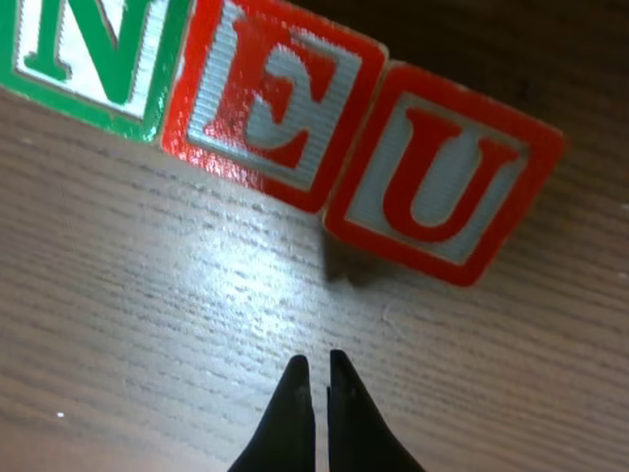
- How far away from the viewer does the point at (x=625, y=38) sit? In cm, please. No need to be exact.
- About 8 centimetres
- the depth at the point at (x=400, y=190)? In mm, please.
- About 70 millimetres
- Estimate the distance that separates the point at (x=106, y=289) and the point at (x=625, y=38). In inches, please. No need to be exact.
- About 5 inches
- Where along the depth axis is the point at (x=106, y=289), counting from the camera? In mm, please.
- About 120 millimetres
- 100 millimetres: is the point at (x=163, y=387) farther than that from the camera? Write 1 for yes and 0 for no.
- 1
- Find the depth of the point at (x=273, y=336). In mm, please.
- About 121 millimetres
